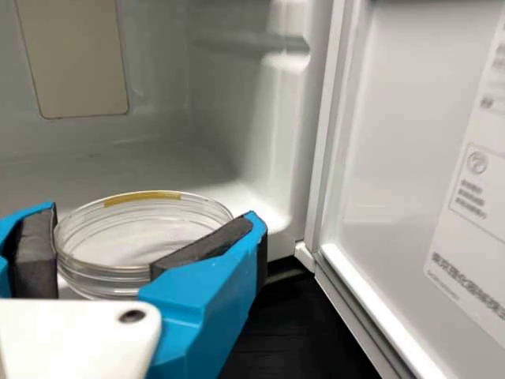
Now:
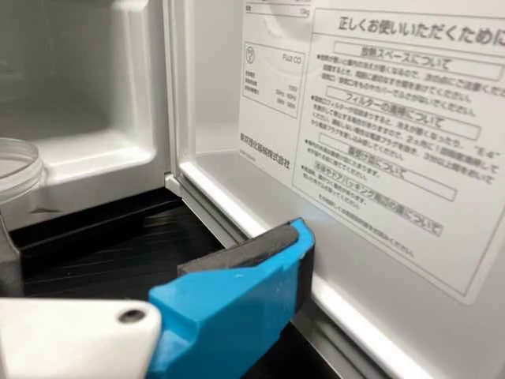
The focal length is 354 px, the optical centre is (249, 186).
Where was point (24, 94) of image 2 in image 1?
[156, 132]
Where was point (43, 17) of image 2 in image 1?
[182, 59]
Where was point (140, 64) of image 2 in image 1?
[288, 126]
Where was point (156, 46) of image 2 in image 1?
[311, 109]
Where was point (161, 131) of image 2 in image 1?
[299, 197]
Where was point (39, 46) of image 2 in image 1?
[175, 87]
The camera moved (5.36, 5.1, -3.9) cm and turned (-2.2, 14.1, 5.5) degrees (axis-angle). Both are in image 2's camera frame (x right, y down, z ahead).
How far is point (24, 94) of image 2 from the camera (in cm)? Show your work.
Match in image 1: (156, 132)
Lens distortion: small
With the camera's turn undone = (156, 132) rotated by (2.2, -14.1, -5.5) degrees = (47, 126)
Parallax in y = 126 − 94 = 32 px
Pixels from centre = 126 − 186 = -60 px
Depth = (focal length × move down − pixels from centre × move ahead) ÷ parallax = (354 × 5.1 − (-60) × (-3.9)) ÷ 32 = (1805.4 − 234) ÷ 32 = 1571.4 ÷ 32 = 49.1 cm
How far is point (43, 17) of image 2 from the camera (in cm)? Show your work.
Match in image 1: (182, 59)
Lens distortion: small
With the camera's turn undone = (182, 59) rotated by (2.2, -14.1, -5.5) degrees = (69, 44)
Parallax in y = 44 − 17 = 27 px
Pixels from centre = 44 − 186 = -142 px
Depth = (focal length × move down − pixels from centre × move ahead) ÷ parallax = (354 × 5.1 − (-142) × (-3.9)) ÷ 27 = (1805.4 − 553.8) ÷ 27 = 1251.6 ÷ 27 = 46.4 cm
